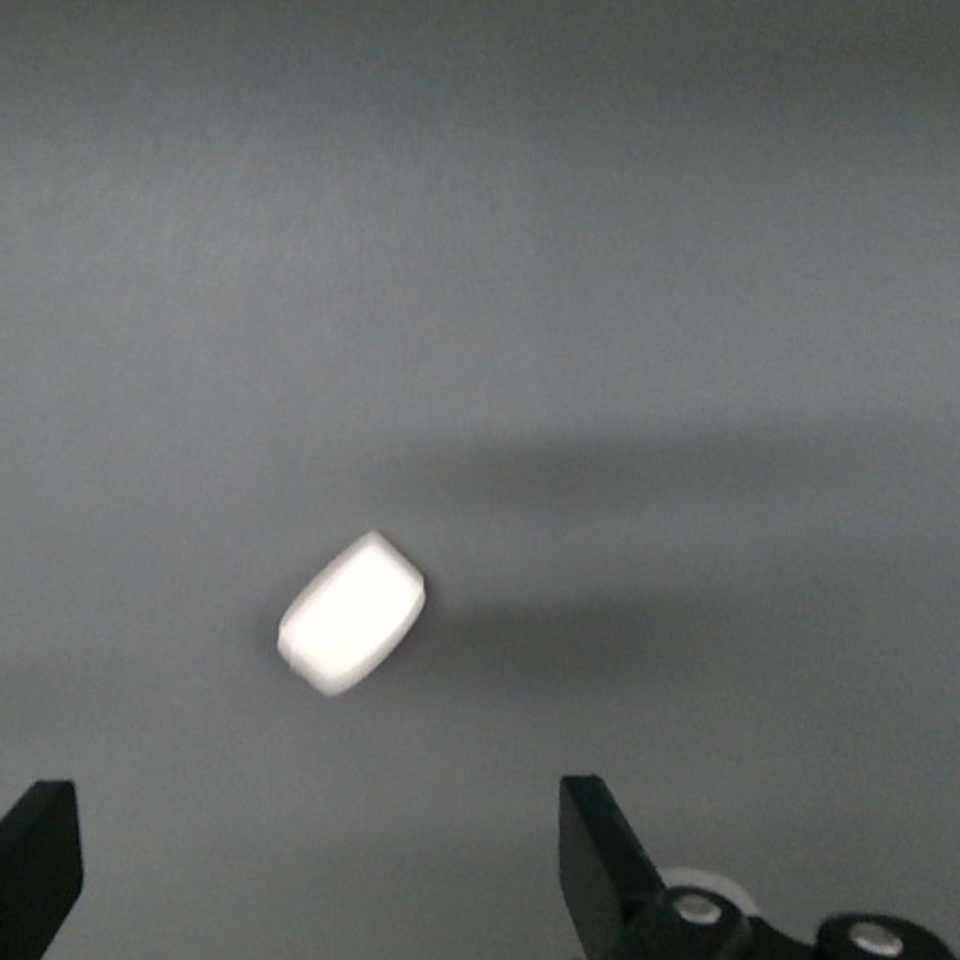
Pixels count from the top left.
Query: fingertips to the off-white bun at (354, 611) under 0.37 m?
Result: Yes.
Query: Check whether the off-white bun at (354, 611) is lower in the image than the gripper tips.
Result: No.
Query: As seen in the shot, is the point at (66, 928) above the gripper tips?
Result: No.
